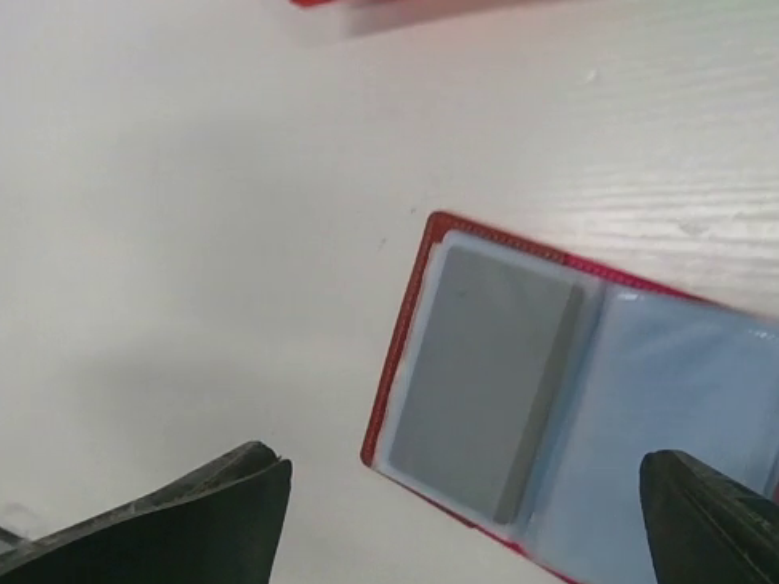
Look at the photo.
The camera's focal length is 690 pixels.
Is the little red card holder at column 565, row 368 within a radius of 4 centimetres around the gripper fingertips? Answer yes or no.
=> No.
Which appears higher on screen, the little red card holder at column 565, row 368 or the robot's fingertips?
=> The little red card holder at column 565, row 368.
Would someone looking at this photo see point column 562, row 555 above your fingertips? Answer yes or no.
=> No.
